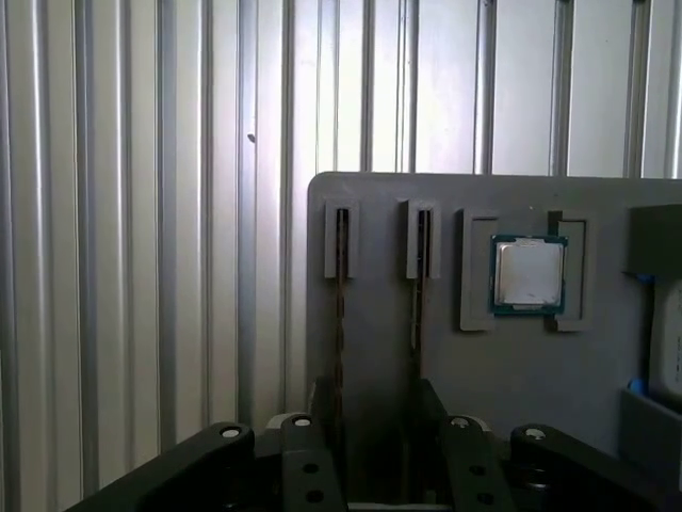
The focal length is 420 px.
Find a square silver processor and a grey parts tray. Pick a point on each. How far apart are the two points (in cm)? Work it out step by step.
Square silver processor: pixel (529, 264), depth ≈ 19.6 cm
Grey parts tray: pixel (505, 370), depth ≈ 21.0 cm
Gap in the image plane ≈ 5.4 cm
Depth gap = 21.0 - 19.6 = 1.4 cm
Straight-line distance = √(gap in the image plane² + depth gap²) = √(5.4² + 1.4²) = 5.6 cm
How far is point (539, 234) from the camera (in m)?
0.204
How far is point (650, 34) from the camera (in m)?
0.209
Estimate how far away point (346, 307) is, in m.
0.204
